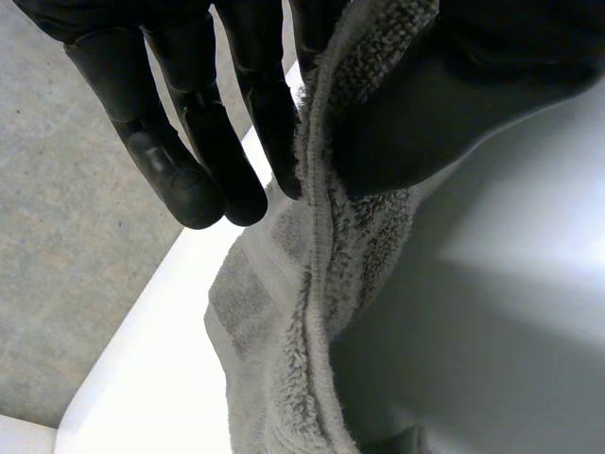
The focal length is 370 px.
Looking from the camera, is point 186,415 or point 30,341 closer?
point 186,415

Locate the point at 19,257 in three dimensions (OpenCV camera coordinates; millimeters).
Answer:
(-463, 45, 599)

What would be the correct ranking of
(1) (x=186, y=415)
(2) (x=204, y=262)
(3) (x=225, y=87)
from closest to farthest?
1. (1) (x=186, y=415)
2. (2) (x=204, y=262)
3. (3) (x=225, y=87)

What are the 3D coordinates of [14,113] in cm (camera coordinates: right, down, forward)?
(-45.3, -18.4, 57.7)

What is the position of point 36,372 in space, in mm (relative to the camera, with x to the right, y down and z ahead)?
(-456, 243, 629)

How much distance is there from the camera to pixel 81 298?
0.649 metres

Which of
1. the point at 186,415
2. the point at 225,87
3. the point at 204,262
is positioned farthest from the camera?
the point at 225,87

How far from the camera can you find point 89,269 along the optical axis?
650mm

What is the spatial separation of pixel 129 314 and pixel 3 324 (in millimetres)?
188

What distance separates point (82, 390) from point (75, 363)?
0.160 feet

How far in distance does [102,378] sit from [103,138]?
403 millimetres

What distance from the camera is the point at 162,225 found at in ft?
2.306

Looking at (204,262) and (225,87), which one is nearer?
(204,262)

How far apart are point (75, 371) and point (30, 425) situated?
9.5 centimetres

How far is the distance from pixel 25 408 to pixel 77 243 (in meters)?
0.291

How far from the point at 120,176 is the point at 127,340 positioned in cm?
28.4

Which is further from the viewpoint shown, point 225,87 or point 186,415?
point 225,87

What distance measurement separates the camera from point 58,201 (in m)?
0.617

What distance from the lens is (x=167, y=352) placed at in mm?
461

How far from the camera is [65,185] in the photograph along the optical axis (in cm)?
62.0

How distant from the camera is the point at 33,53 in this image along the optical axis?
0.581 m

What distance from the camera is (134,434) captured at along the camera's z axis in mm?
406

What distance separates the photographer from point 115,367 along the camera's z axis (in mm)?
579
